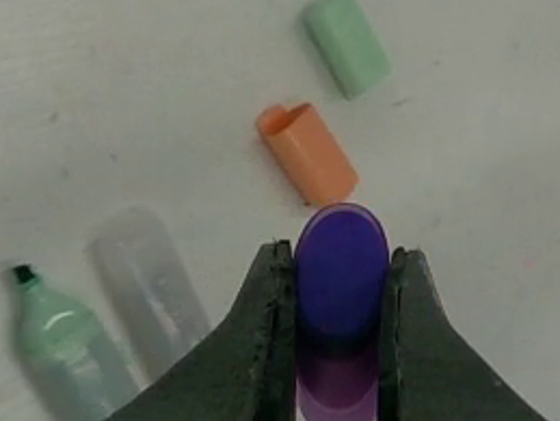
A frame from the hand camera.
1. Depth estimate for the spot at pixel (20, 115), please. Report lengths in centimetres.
28.2cm
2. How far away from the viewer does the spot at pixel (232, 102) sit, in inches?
12.9in
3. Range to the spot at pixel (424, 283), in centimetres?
12.4cm
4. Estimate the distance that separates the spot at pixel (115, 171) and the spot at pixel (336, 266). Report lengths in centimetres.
18.3cm
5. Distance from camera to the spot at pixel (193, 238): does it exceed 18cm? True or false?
true
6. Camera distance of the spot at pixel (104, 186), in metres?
0.298m
